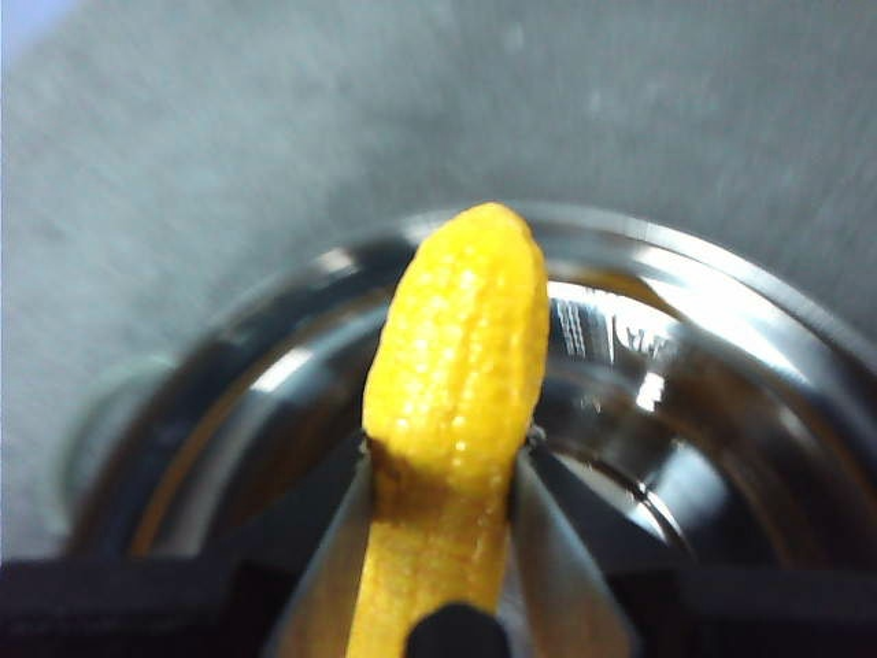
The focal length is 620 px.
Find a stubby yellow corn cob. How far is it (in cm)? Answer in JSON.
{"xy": [454, 369], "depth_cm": 11.3}
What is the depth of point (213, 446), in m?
0.209
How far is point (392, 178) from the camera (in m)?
0.376
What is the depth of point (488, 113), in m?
0.377
